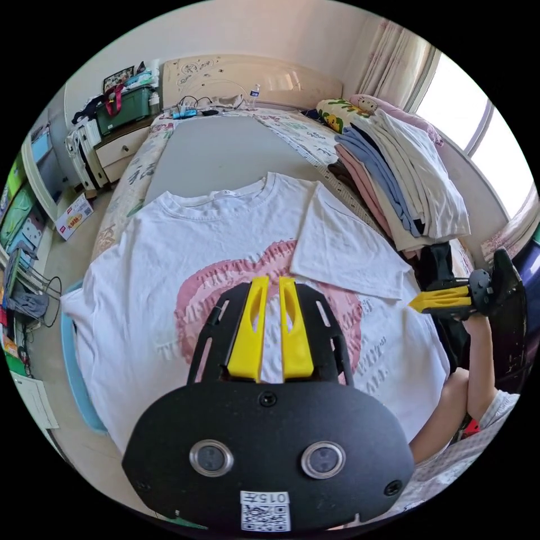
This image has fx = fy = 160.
- Which one is more in the foreground, the spot at (x=306, y=154) or the spot at (x=295, y=217)?
1: the spot at (x=295, y=217)
2: the spot at (x=306, y=154)
- 1
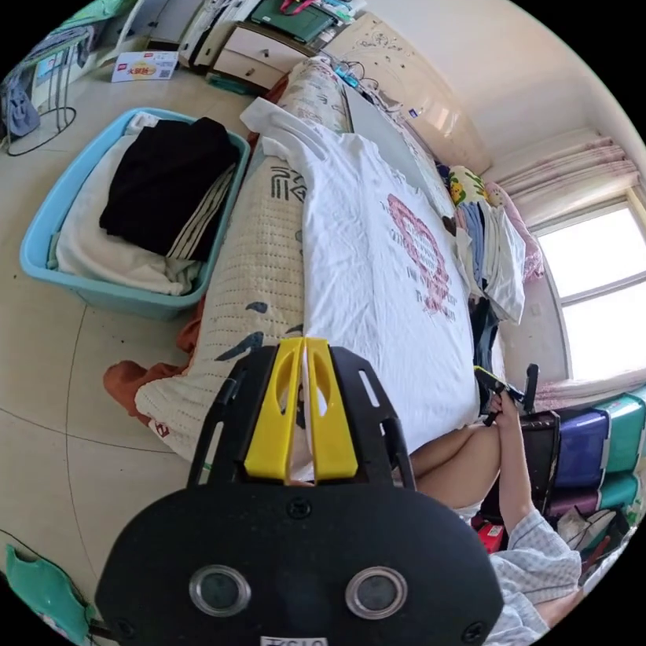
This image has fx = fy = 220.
- Which one is more in the foreground, the spot at (x=257, y=280) or the spot at (x=173, y=247)?
1: the spot at (x=257, y=280)
2: the spot at (x=173, y=247)
- 1
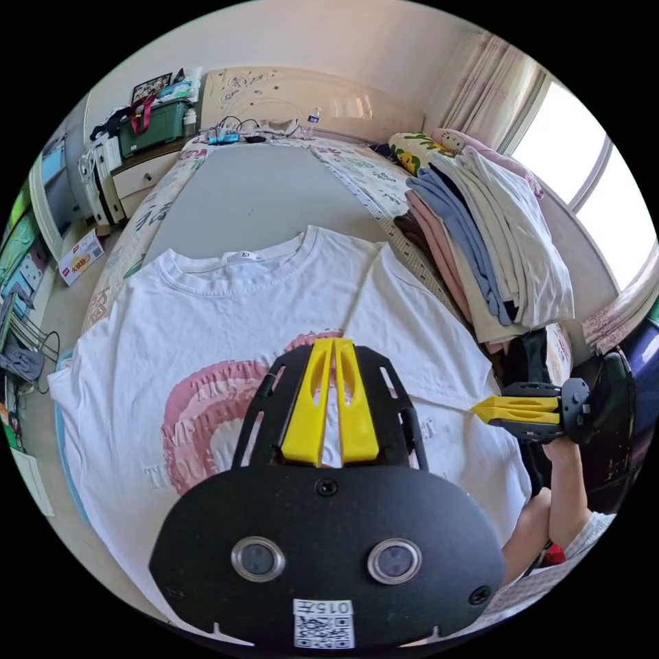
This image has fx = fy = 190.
- Which one is more in the foreground, the spot at (x=428, y=355) or the spot at (x=213, y=212)?
1: the spot at (x=213, y=212)
2: the spot at (x=428, y=355)
- 2
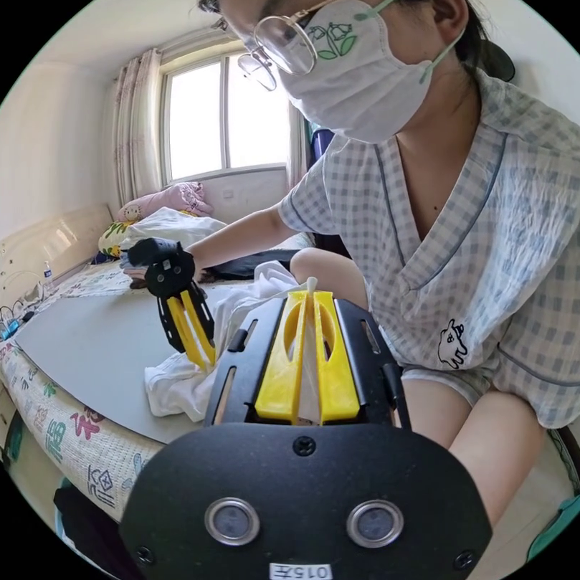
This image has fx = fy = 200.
- Which one is more in the foreground, the spot at (x=270, y=345) or the spot at (x=171, y=418)?
1: the spot at (x=171, y=418)
2: the spot at (x=270, y=345)
- 2
